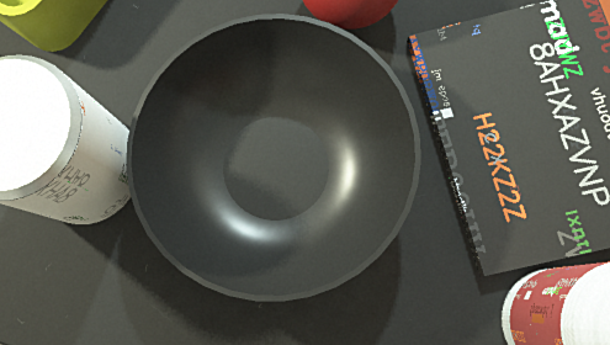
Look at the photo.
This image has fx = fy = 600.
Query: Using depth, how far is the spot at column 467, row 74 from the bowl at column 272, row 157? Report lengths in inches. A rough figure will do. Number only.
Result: 5
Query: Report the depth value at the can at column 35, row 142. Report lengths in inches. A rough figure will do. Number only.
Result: 11
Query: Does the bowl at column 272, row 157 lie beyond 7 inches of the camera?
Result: yes
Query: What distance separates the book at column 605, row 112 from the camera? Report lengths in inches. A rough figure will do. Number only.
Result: 15
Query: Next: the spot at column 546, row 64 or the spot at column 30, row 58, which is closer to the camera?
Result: spot at column 30, row 58
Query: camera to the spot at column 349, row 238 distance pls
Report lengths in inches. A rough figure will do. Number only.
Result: 14
